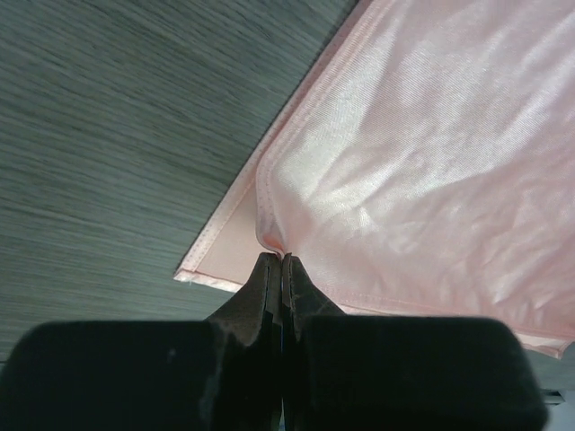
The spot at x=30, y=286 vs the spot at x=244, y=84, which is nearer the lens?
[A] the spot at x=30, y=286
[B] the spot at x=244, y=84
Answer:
B
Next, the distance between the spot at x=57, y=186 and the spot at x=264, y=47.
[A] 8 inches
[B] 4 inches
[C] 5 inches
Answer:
B
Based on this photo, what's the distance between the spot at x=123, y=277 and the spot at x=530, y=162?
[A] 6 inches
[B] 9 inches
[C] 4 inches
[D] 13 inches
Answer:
B
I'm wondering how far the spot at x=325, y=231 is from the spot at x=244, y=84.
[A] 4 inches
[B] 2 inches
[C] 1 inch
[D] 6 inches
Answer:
A
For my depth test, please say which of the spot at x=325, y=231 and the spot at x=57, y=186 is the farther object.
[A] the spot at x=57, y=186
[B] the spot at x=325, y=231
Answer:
B
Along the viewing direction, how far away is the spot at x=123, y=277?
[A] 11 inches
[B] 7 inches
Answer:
B
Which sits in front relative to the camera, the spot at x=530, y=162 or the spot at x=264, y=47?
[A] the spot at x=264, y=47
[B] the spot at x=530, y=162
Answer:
A
